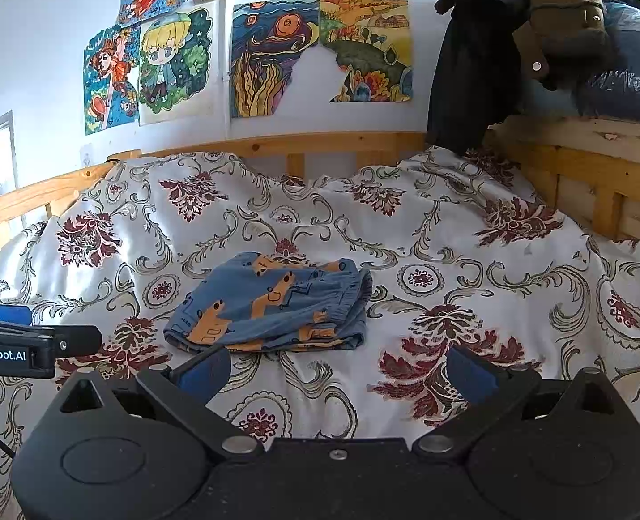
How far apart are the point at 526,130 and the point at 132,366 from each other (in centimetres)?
84.3

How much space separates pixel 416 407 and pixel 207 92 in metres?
0.96

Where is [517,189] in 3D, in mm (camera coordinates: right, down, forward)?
(408, -150, 598)

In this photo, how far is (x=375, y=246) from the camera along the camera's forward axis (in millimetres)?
575

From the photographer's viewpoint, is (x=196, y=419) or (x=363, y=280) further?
(x=363, y=280)

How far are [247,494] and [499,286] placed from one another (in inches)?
16.37

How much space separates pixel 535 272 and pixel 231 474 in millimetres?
413

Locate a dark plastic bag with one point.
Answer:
(639, 75)

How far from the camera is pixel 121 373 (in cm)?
30.1

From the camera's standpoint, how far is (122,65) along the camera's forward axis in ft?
2.69

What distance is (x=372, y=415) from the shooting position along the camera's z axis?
9.66 inches

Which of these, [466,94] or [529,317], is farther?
[466,94]

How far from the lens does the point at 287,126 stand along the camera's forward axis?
90.2cm

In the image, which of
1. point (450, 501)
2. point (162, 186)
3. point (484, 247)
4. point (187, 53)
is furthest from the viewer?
point (187, 53)

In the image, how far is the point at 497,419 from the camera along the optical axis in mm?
59

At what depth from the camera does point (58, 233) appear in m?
0.45

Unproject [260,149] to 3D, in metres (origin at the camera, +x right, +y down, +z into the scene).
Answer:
(-0.163, -0.299, 0.868)

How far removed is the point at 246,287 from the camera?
41.7cm

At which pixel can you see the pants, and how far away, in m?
[272,306], 0.380 m
